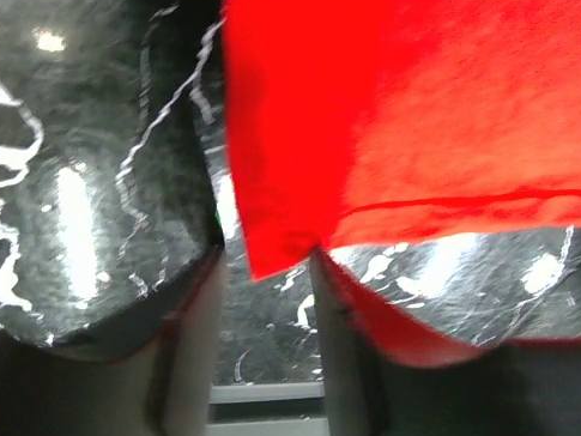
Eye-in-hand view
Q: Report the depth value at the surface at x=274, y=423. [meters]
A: 0.260 meters
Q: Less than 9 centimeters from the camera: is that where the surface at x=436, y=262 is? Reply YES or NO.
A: NO
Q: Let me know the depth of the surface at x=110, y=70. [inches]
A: 3.9 inches
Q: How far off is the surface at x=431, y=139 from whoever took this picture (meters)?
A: 0.125 meters
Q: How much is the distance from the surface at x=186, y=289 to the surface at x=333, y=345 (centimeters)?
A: 3.5 centimeters
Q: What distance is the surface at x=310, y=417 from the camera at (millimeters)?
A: 264 millimeters
